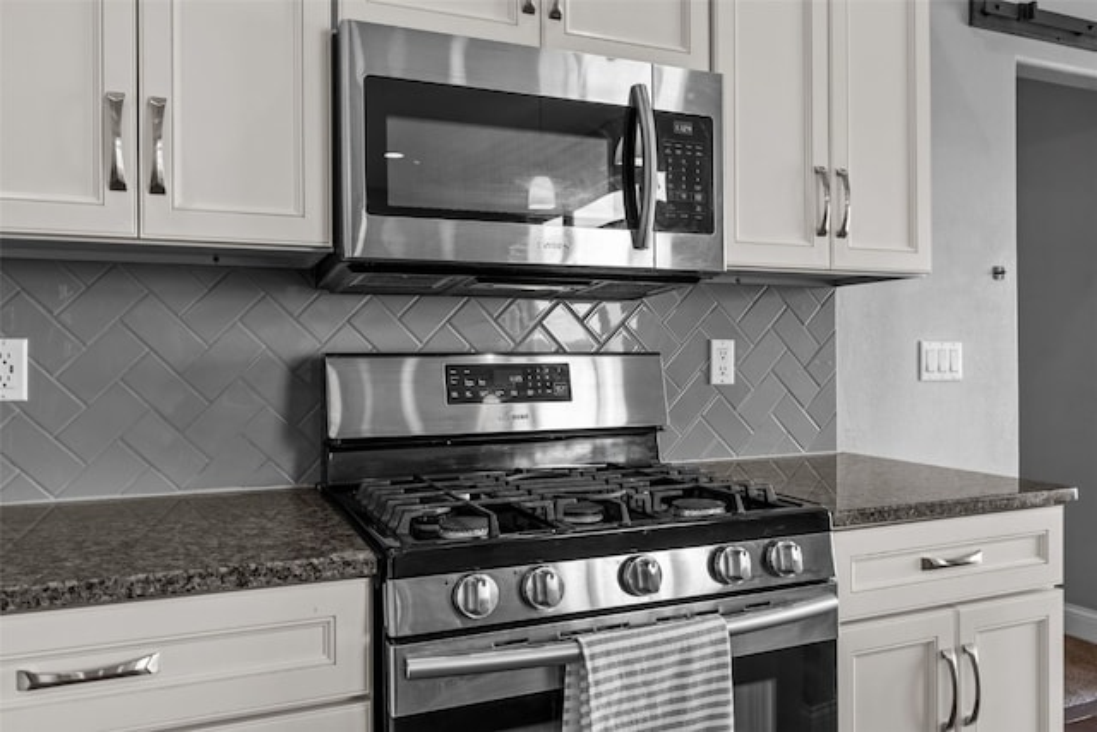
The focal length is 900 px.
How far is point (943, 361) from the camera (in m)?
2.660
